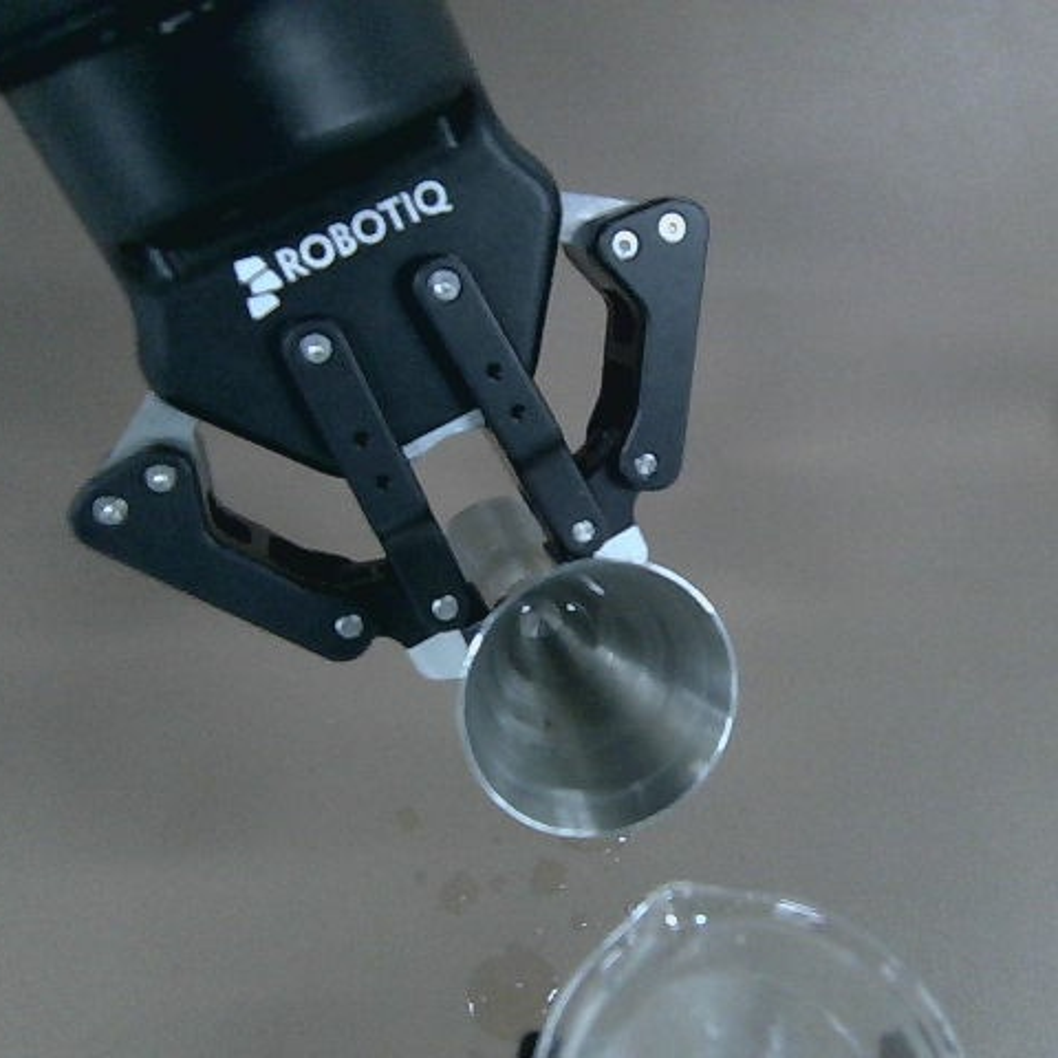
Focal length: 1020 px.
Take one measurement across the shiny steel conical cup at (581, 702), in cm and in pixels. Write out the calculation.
Real span ~ 4.9 cm
Edge pixels: (469, 759), (724, 632)
Span in pixels = sqrt((724 - 469)**2 + (759 - 632)**2) = 285 px
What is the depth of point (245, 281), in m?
0.184
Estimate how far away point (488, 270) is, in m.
0.198
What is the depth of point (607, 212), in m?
0.209
